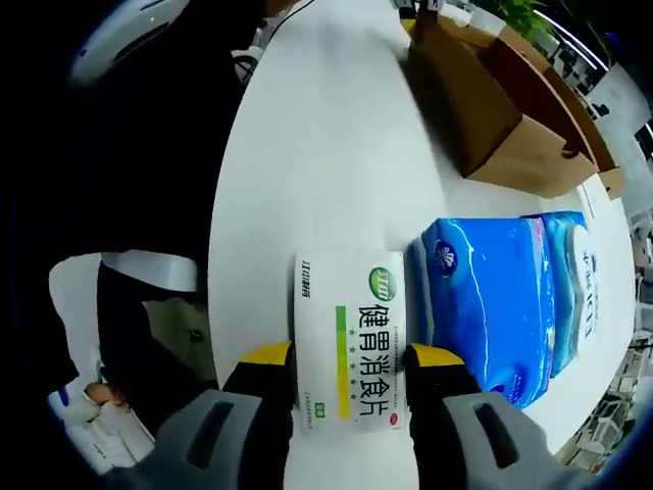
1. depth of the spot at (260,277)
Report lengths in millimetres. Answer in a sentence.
The distance between the lens and the spot at (260,277) is 148 mm.
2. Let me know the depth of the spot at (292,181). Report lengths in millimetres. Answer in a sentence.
The camera sees the spot at (292,181) at a depth of 165 mm.
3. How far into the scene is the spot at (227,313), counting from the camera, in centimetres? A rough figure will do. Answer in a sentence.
Measured from the camera, the spot at (227,313) is 14 cm away.
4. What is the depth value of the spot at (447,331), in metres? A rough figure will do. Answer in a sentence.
The range from the camera to the spot at (447,331) is 0.10 m.
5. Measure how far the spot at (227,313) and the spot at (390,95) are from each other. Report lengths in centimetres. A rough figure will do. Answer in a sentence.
Measured point to point, the spot at (227,313) and the spot at (390,95) are 27 cm apart.
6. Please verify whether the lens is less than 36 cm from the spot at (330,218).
yes
